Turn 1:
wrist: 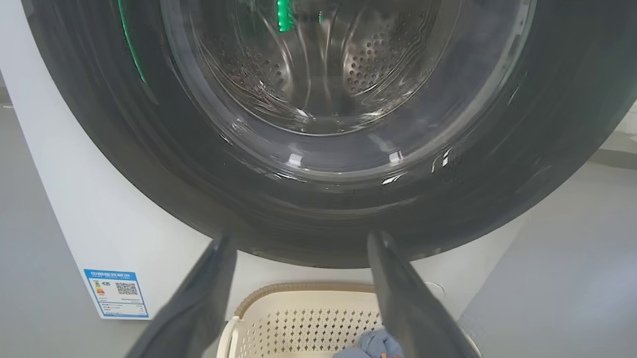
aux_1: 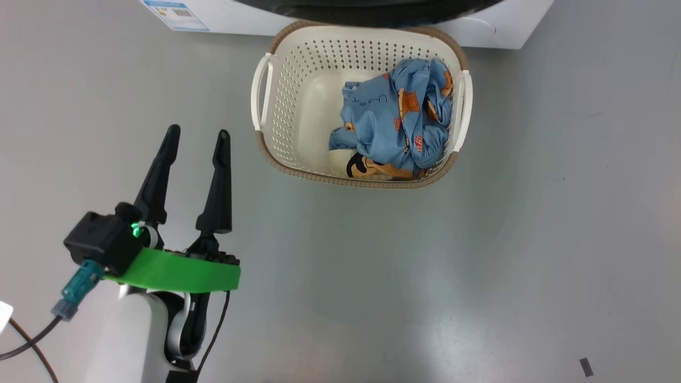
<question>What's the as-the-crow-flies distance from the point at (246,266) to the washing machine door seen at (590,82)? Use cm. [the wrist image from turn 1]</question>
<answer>40.8</answer>
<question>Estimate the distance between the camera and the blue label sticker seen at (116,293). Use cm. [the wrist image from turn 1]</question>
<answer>44.0</answer>
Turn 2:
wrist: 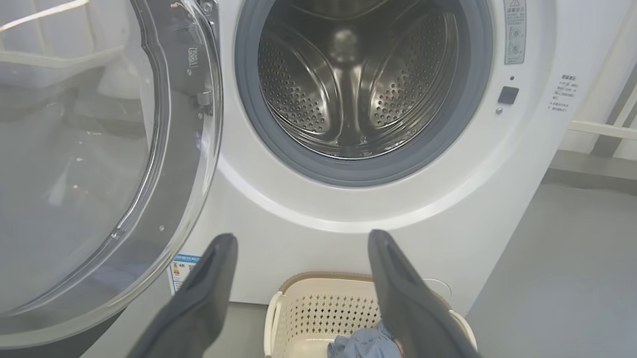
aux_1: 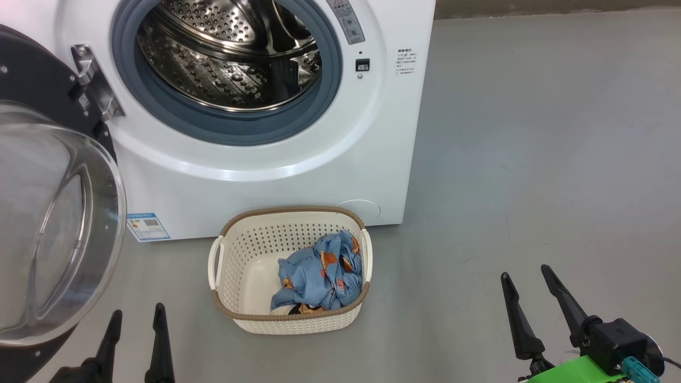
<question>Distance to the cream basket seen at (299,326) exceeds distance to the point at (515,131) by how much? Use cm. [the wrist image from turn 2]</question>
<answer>11.5</answer>
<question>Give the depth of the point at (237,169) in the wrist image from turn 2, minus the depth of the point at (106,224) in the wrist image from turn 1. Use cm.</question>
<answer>11.9</answer>
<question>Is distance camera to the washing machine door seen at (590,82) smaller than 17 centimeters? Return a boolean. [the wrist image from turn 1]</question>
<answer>false</answer>
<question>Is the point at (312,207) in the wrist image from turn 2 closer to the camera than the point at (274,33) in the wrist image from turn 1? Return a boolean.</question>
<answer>false</answer>
